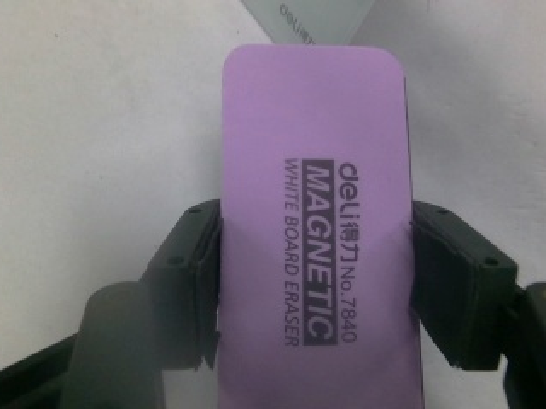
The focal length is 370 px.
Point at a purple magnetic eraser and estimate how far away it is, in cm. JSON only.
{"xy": [319, 341], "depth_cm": 8.1}
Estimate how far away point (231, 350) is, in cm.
8.2
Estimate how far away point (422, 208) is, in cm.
8.9
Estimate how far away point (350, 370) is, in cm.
8.1
